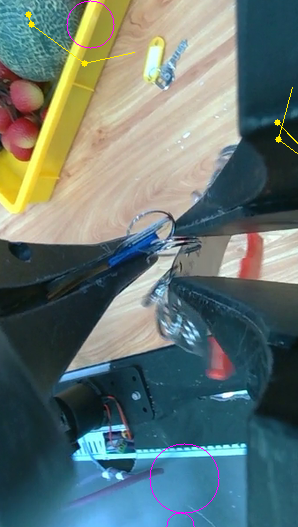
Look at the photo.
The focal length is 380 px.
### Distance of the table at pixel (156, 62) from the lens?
41.3 cm

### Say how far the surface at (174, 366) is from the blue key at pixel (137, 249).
33.5 cm

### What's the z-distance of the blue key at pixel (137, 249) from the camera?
14.5 cm

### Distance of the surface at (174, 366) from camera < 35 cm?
no

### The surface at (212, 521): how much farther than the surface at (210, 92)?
6.1 cm

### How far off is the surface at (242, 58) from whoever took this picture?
3.4 cm

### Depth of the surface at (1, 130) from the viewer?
48.5 cm

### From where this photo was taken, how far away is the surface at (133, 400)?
48.8 cm

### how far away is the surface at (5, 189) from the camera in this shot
52.4 cm

